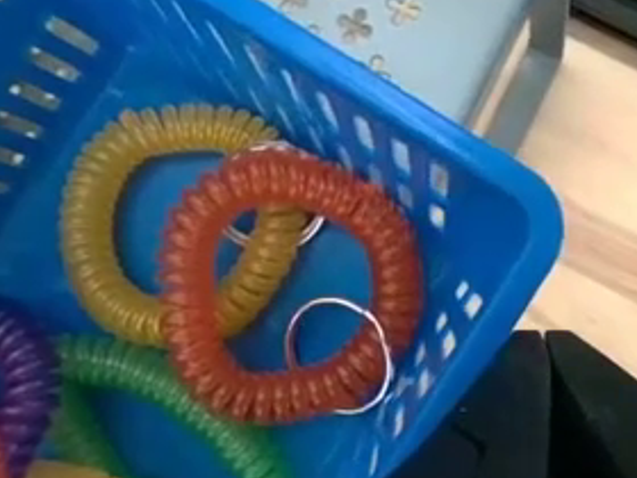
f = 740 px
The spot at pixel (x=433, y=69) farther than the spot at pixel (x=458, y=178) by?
The difference in camera distance, the spot at pixel (x=433, y=69) minus the spot at pixel (x=458, y=178), is 2.0 inches.
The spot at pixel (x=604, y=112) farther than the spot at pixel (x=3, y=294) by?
The difference in camera distance, the spot at pixel (x=604, y=112) minus the spot at pixel (x=3, y=294), is 4.6 inches.
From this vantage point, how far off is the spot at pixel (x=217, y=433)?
The z-distance from the camera to the spot at pixel (x=217, y=433) is 6.3 inches.
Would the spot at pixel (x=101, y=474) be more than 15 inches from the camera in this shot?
no
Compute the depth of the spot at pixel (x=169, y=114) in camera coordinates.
The spot at pixel (x=169, y=114) lies at roughly 6.6 inches from the camera.
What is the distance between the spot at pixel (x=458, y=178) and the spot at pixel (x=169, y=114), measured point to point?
The distance from the spot at pixel (x=458, y=178) to the spot at pixel (x=169, y=114) is 3.1 inches.
